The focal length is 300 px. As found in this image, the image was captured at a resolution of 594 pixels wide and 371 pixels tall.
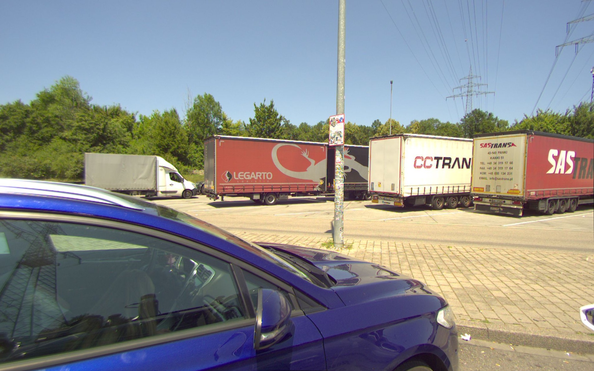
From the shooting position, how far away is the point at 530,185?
1476 centimetres

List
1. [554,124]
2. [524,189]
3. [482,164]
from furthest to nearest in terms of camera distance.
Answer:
[554,124]
[482,164]
[524,189]

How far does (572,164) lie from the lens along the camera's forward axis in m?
17.0

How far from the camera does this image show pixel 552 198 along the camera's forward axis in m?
16.2

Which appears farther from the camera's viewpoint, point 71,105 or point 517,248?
point 71,105

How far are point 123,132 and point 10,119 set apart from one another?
494 inches

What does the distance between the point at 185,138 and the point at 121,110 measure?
10856mm

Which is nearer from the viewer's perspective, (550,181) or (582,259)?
(582,259)

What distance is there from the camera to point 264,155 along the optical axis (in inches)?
741

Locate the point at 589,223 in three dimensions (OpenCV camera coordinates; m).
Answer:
(11.79, 1.40, 12.38)

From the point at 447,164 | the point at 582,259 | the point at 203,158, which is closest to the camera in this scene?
the point at 582,259

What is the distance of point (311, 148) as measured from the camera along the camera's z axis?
20.5m

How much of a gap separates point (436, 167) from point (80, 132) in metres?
38.7

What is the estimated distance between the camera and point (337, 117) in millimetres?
6406

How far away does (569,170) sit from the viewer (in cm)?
1677

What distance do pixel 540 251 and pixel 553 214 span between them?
11537 millimetres

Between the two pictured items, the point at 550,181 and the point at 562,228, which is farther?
the point at 550,181

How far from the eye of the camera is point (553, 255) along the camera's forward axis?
19.6 ft

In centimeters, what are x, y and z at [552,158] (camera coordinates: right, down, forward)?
(1308, -147, 1573)

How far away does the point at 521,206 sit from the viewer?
18.8 metres

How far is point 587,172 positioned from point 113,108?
52.0 meters

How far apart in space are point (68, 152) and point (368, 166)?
115 ft

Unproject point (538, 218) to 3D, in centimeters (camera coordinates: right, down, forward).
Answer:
(1070, 133, 1364)
